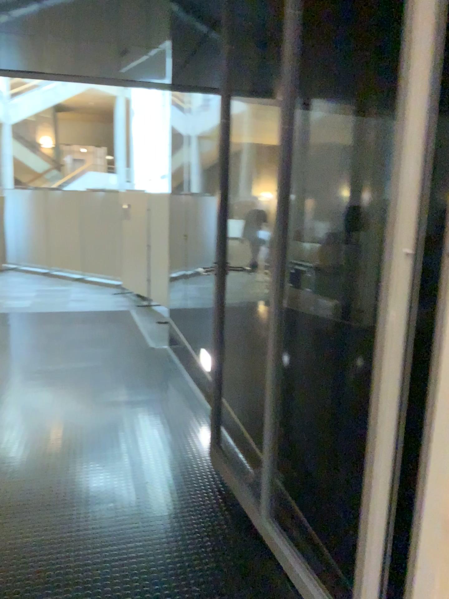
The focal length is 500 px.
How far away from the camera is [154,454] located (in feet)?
9.57

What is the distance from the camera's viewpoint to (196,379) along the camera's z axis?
155 inches

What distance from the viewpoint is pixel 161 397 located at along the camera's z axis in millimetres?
3885

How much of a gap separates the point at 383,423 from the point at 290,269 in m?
0.64

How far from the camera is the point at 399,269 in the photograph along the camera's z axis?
4.17 ft

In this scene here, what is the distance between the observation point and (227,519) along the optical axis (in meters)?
2.27

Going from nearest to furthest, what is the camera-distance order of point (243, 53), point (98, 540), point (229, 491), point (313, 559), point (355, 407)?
1. point (355, 407)
2. point (313, 559)
3. point (98, 540)
4. point (243, 53)
5. point (229, 491)

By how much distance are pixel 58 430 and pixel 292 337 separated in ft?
6.81

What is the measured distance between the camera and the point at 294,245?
176cm

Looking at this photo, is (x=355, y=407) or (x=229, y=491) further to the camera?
(x=229, y=491)

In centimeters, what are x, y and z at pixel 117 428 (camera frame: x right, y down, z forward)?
(-71, 86, 329)

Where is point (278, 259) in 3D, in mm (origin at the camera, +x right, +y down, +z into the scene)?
(193, -138, 1827)

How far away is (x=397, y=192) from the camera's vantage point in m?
1.24

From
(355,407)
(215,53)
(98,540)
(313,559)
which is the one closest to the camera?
(355,407)

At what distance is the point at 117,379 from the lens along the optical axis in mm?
4227

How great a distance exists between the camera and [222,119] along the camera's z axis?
2.41m

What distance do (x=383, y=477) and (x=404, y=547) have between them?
287 millimetres

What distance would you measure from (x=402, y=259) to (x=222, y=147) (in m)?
1.41

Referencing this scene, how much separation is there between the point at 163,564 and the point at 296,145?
1.66m

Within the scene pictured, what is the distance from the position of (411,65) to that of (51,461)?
261cm

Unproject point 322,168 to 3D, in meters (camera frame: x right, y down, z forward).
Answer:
(0.32, -0.43, 1.67)

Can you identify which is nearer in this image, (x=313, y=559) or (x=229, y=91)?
(x=313, y=559)

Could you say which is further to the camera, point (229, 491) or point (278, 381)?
point (229, 491)
